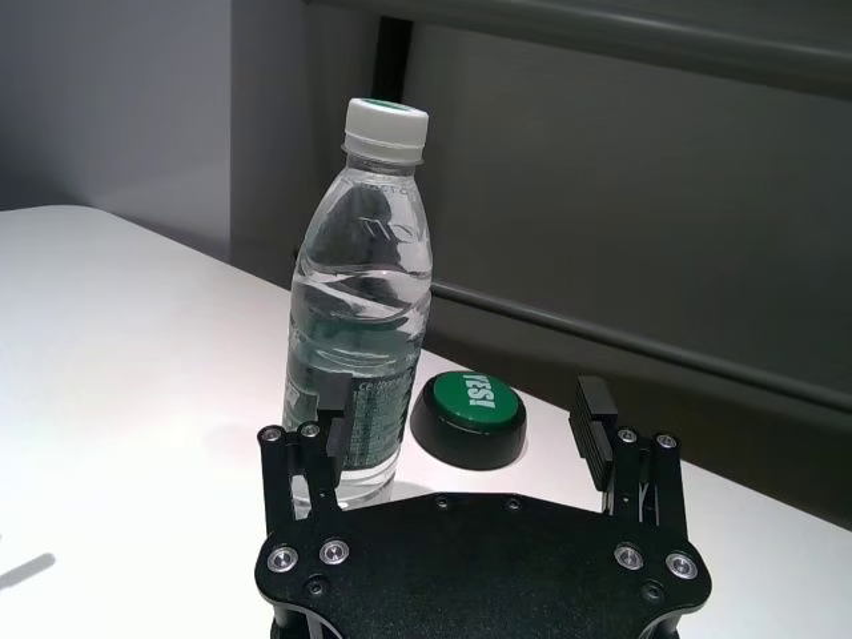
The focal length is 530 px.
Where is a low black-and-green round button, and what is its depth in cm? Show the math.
Pixel: (469, 418)
Endpoints: (468, 372), (468, 467)
Apparent size = 467 - 372 = 95 px
Real size: about 7.0 cm
Distance from the camera = focal length * real size / apparent size = 530 * 7.0 / 95 = 39.1 cm
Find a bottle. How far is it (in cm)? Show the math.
Pixel: (362, 278)
Endpoints: (291, 291), (426, 316)
Apparent size = sqrt((426 - 291)^2 + (316 - 291)^2) = 137 px
Real size: about 5.5 cm
Distance from the camera = focal length * real size / apparent size = 530 * 5.5 / 137 = 21.3 cm
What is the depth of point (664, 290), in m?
0.840
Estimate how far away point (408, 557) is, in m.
0.101
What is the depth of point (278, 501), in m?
0.128
